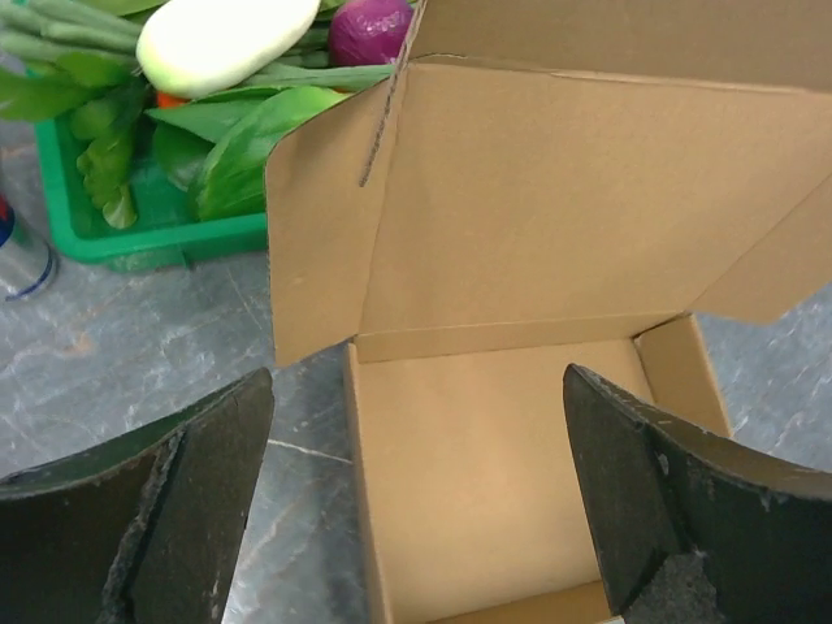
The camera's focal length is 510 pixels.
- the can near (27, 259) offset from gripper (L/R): left: 0.229 m
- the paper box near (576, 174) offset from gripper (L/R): right: 0.071 m
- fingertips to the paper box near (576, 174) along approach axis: 0.113 m
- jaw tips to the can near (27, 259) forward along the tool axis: 0.135 m
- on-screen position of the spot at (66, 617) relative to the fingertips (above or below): below
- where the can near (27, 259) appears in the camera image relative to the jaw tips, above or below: above
